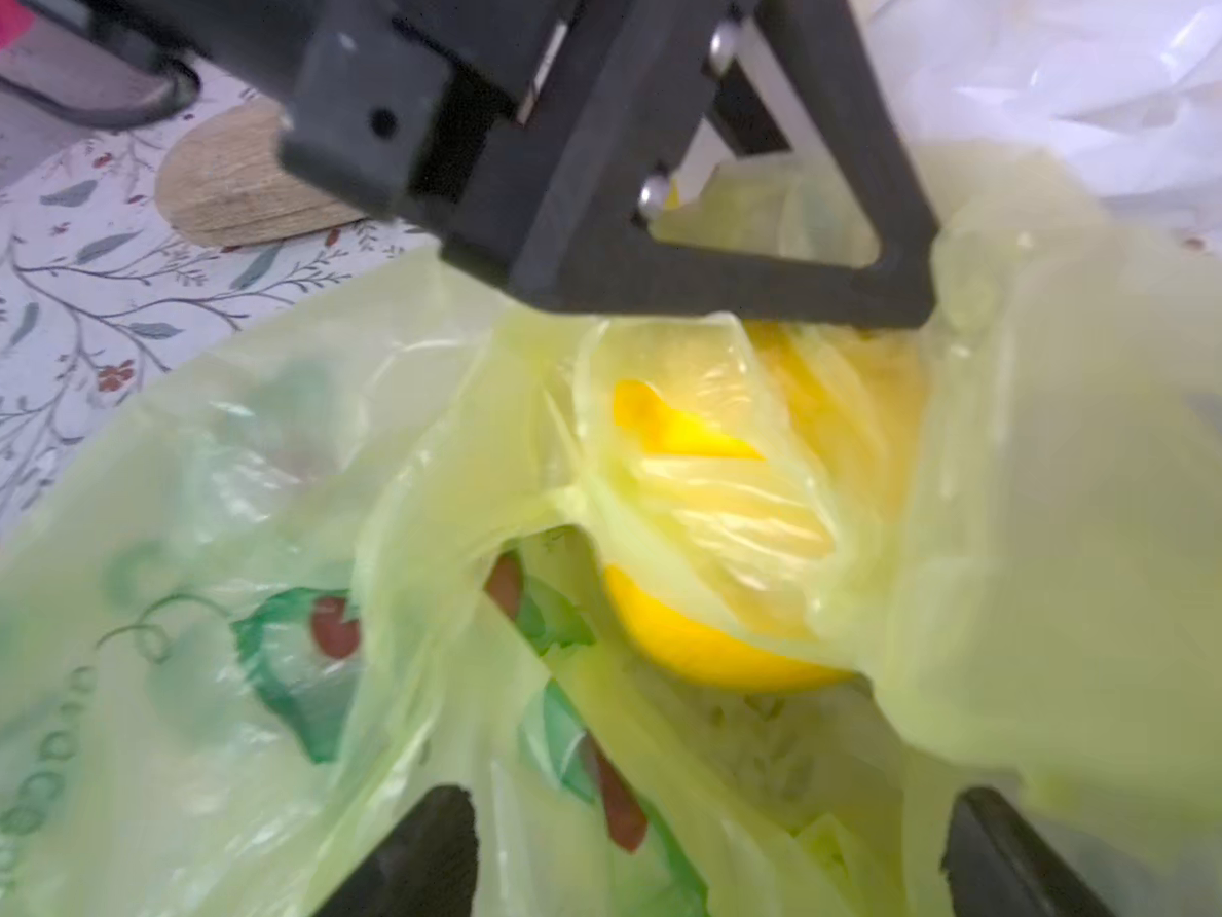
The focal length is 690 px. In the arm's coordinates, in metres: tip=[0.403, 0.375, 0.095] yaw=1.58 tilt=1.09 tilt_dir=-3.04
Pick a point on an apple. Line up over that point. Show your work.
Apple: at (728, 648)
Going straight down, the gripper lands at: (773, 885)
Gap right in the picture ≈ -0.002 m
Gap up in the picture ≈ 0.031 m
Picture right, in the arm's axes = (cos(yaw), sin(yaw)) = (cos(1.58), sin(1.58)) = (-0.009, 1.000)
Picture up, in the arm's axes = (-sin(yaw), cos(yaw)) = (-1.000, -0.009)
Move = gap right × picture right + gap up × picture up = -0.002 × (-0.009, 1.000) + 0.031 × (-1.000, -0.009) = (-0.031, -0.002) m
Goal = tip + move = (0.403, 0.375) + (-0.031, -0.002) = (0.372, 0.373) m
Distance to move = √((-0.031)² + (-0.002)²) = 0.031 m
Lined up before the move (within 0.02 m)? 0.031 ≥ 0.02, so no
